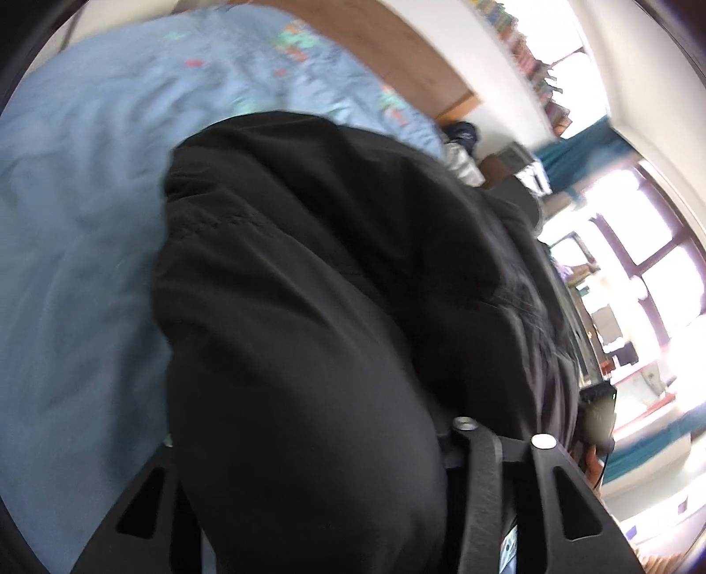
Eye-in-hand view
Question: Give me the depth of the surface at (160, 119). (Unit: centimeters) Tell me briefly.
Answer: Seen from the camera, the surface at (160, 119) lies at a depth of 18.8 centimeters.

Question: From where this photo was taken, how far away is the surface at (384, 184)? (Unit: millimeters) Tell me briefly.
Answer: Measured from the camera, the surface at (384, 184) is 124 millimeters away.

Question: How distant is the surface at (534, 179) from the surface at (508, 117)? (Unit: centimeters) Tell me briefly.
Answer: Straight-line distance, the surface at (508, 117) to the surface at (534, 179): 49.1 centimeters.

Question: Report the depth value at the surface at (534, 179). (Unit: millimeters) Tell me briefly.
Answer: The surface at (534, 179) lies at roughly 1525 millimeters from the camera.

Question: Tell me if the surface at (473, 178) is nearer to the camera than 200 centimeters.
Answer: Yep.

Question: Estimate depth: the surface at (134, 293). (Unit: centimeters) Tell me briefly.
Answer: Measured from the camera, the surface at (134, 293) is 13.0 centimeters away.

